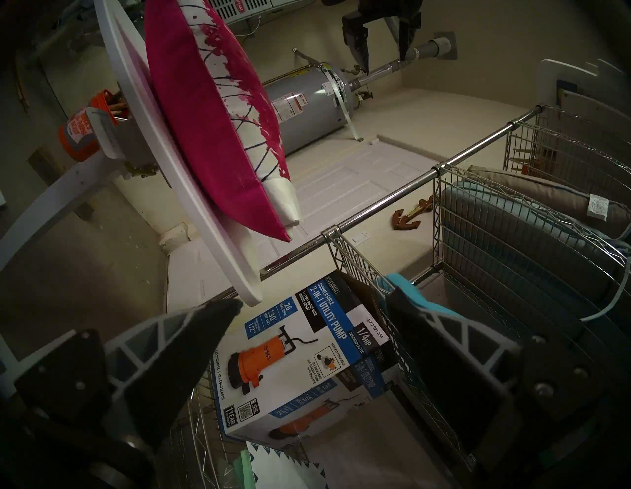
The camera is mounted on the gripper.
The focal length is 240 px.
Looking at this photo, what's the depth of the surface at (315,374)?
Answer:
38.3cm
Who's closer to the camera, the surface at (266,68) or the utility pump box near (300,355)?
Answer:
The utility pump box near (300,355)
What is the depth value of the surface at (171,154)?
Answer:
28.6cm
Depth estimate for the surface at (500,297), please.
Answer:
65.6cm
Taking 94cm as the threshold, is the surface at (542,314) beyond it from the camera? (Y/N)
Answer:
N
